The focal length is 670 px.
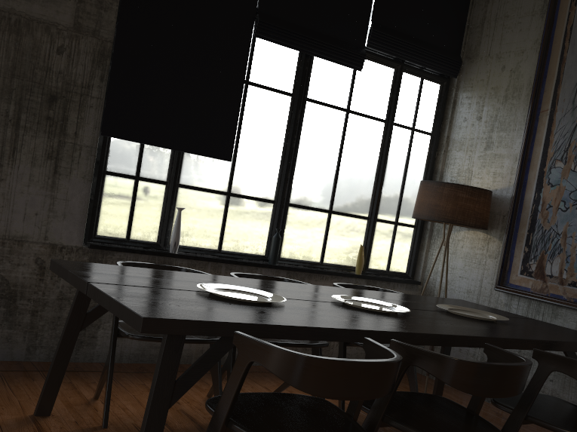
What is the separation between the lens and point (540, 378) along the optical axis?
382 centimetres

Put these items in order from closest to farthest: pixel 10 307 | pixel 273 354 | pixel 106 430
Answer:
pixel 273 354 < pixel 106 430 < pixel 10 307

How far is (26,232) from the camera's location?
17.0ft

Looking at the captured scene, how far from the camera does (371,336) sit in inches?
136

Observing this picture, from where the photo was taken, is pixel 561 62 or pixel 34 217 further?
pixel 561 62

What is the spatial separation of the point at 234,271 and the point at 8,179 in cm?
214

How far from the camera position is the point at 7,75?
16.4ft

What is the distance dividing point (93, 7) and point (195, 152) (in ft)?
4.65

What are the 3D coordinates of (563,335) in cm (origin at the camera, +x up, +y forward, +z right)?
(-83, 463, 190)

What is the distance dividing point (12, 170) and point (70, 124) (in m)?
0.57

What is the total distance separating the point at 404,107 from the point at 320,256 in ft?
6.13

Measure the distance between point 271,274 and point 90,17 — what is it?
2775 millimetres

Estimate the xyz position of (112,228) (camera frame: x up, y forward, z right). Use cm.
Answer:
(-11, 565, -150)

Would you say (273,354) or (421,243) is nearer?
(273,354)

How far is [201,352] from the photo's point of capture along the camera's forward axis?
610cm

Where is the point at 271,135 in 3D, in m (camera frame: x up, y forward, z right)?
(0.76, 6.40, -0.17)

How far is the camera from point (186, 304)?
3249 mm

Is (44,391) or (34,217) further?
(34,217)

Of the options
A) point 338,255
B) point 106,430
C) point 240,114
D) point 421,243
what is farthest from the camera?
point 421,243

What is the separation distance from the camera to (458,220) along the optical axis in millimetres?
6400

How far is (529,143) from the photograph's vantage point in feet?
21.6

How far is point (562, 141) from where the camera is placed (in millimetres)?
6243

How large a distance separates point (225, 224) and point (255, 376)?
1428 mm
